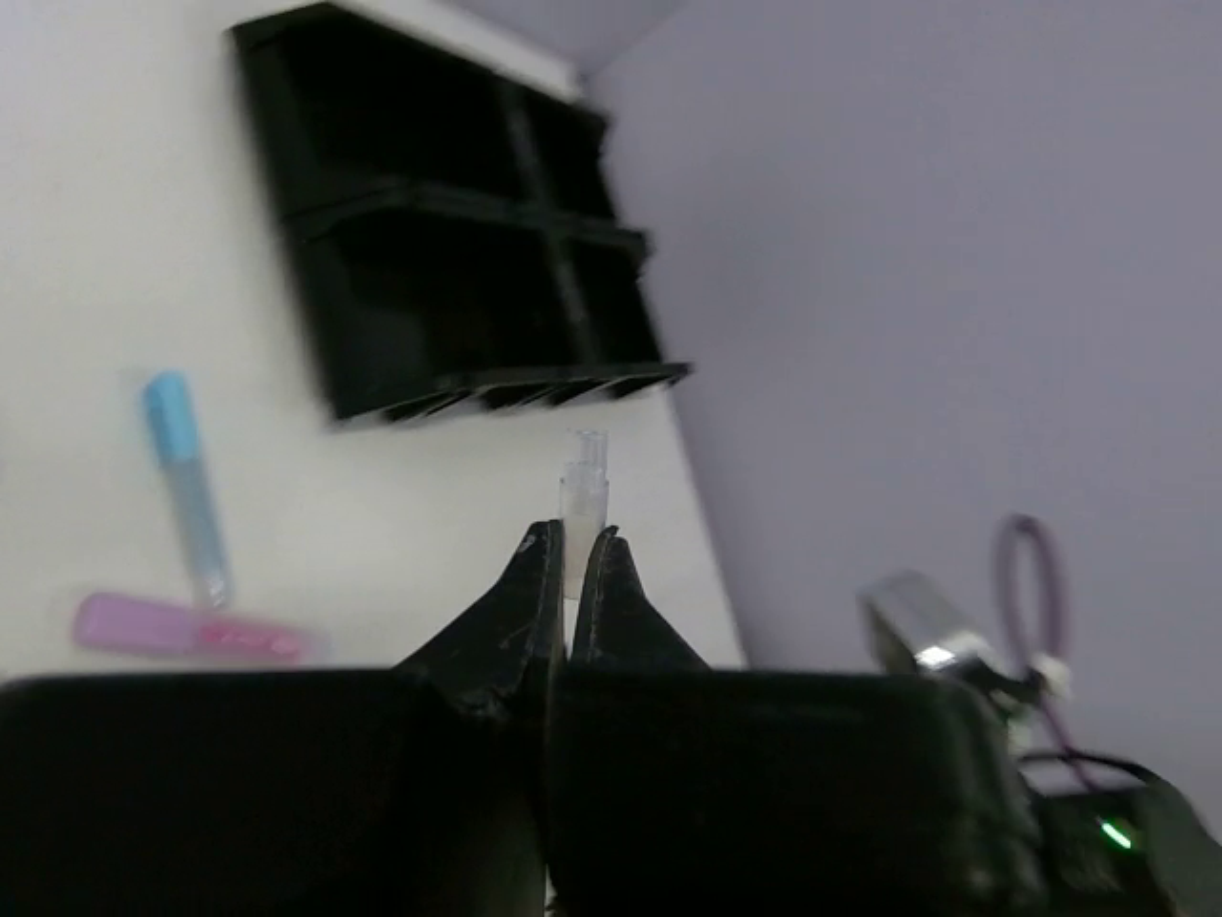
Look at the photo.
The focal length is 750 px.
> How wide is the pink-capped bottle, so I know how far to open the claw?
2.1 centimeters
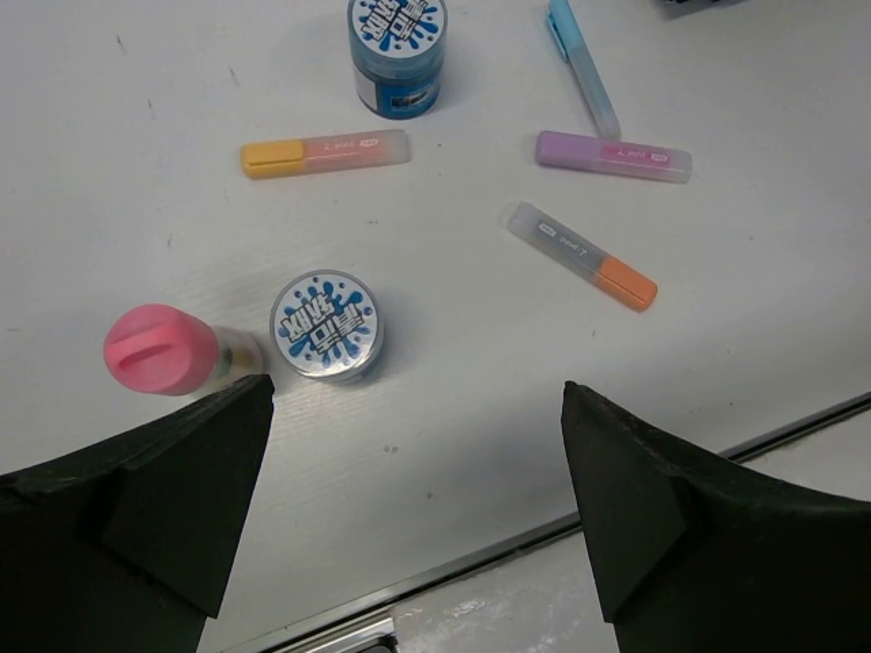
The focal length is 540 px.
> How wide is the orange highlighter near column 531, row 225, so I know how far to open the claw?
2.3 centimeters
